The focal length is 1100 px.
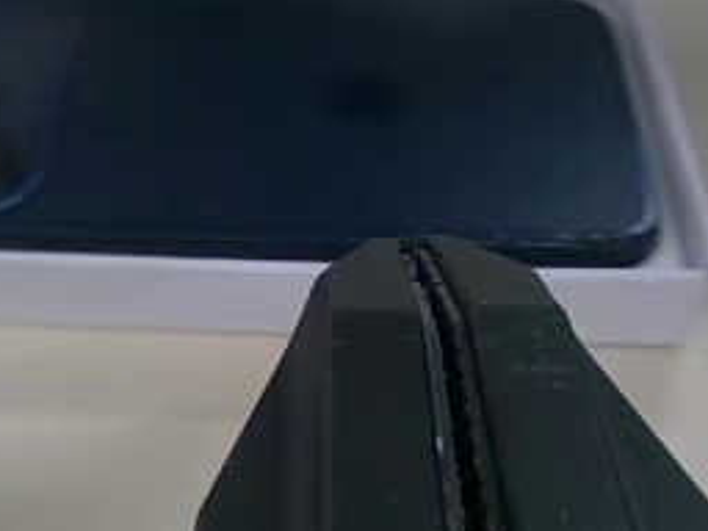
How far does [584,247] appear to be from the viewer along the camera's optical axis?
19.9cm

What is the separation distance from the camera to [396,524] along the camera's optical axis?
0.206ft

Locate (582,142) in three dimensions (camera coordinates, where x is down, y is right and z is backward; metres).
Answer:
(-0.024, 0.045, -0.215)

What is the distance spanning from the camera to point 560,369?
73 millimetres

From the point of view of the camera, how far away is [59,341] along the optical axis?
0.191 metres

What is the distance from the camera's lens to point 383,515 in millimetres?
63

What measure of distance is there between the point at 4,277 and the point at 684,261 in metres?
0.122

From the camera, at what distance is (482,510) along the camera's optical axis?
66mm

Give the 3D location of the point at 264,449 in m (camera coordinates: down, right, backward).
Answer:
(0.012, -0.006, -0.070)

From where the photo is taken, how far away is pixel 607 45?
23.4 centimetres

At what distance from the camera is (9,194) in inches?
7.67

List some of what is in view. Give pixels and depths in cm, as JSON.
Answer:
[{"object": "white box", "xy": [645, 291], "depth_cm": 19.4}]

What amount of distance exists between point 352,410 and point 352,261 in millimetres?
21
